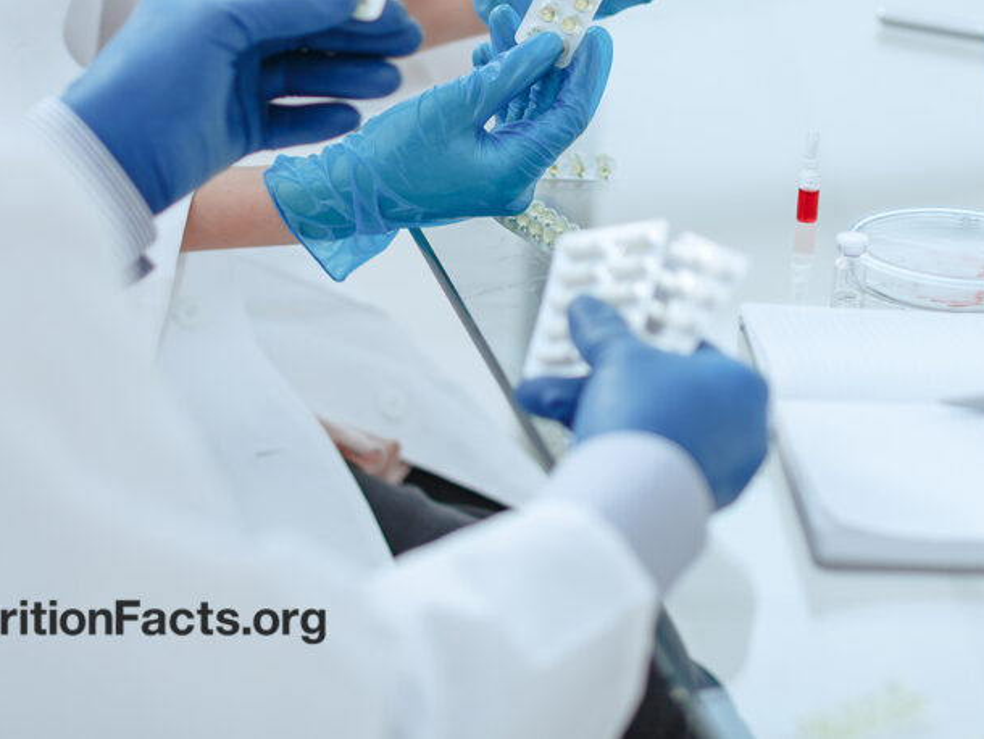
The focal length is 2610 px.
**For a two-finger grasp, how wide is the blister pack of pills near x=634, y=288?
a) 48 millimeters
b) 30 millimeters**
a

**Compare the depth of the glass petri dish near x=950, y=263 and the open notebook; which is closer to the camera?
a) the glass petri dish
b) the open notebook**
b

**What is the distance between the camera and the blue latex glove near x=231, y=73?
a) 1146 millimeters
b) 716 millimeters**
a

